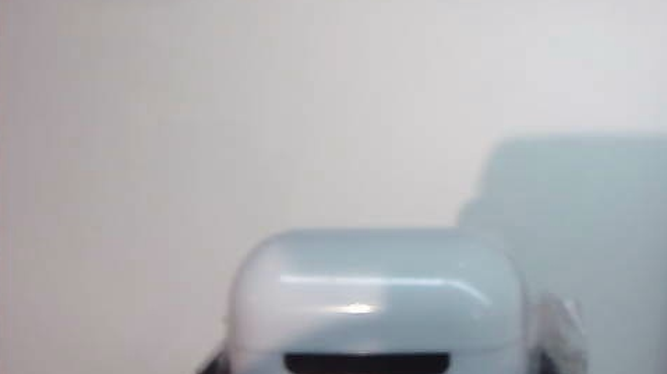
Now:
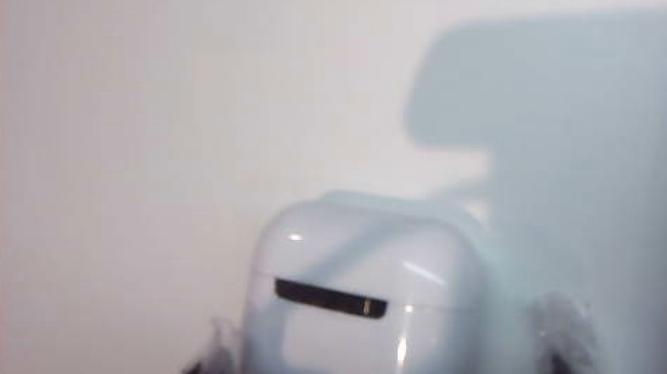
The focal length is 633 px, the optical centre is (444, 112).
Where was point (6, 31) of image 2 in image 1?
[271, 57]
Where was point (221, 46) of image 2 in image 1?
[428, 66]
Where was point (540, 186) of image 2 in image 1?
[622, 134]
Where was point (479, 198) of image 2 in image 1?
[589, 141]
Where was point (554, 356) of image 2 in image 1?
on the gripper
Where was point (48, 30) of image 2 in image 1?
[304, 57]
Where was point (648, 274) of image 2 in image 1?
out of view
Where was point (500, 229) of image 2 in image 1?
[601, 156]
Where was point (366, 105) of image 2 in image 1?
[521, 97]
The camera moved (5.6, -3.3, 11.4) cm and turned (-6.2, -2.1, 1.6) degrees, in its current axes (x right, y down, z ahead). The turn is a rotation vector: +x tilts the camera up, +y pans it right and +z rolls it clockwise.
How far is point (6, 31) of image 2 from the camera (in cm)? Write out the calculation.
Same point in image 1: (271, 57)
Lens distortion: small
Corrected for the turn = (271, 57) rotated by (6.2, 2.1, -1.6) degrees = (291, -7)
Disparity in x = 291 - 6 = 285 px
Pixels from centre = 291 - 444 = -153 px
Depth = (focal length × move right - pixels from centre × move ahead) / disparity = (633 × 5.6 - (-153) × 11.4) / 285 = (3544.8 - (-1744.2)) / 285 = 5289 / 285 = 18.6 cm
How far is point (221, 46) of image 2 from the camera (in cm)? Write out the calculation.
Same point in image 1: (428, 66)
Lens distortion: small
Corrected for the turn = (428, 66) rotated by (6.2, 2.1, -1.6) degrees = (449, -4)
Disparity in x = 449 - 221 = 228 px
Pixels from centre = 449 - 444 = 5 px
Depth = (focal length × move right - pixels from centre × move ahead) / disparity = (633 × 5.6 - 5 × 11.4) / 228 = (3544.8 - 57) / 228 = 3487.8 / 228 = 15.3 cm
